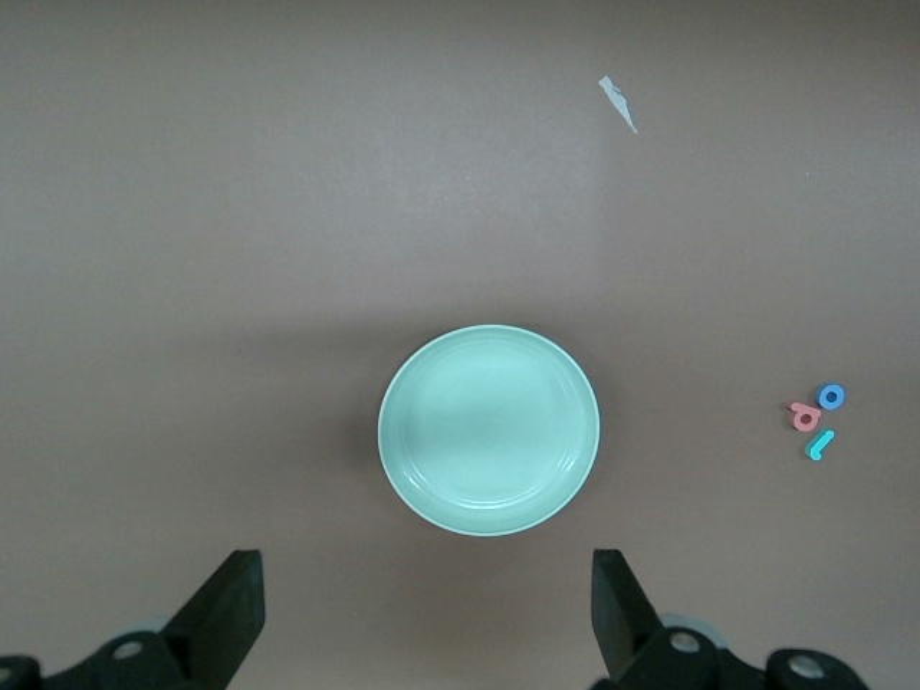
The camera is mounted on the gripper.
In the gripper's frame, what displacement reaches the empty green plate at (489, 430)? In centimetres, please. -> Right by 3.3 centimeters, down by 4.3 centimeters and forward by 35.3 centimeters.
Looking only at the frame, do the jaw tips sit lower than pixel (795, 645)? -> No.
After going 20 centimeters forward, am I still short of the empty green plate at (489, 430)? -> Yes.
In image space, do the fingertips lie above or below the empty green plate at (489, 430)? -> Below.
